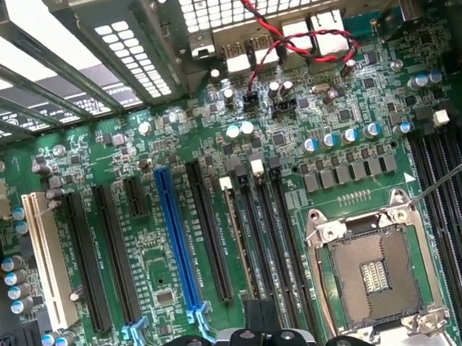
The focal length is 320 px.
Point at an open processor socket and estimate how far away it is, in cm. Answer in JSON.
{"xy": [376, 271], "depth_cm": 20.7}
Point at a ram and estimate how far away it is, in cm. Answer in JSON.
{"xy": [239, 235], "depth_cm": 20.6}
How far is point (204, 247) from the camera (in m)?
0.21
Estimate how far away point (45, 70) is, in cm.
13.9
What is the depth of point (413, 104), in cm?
20.9
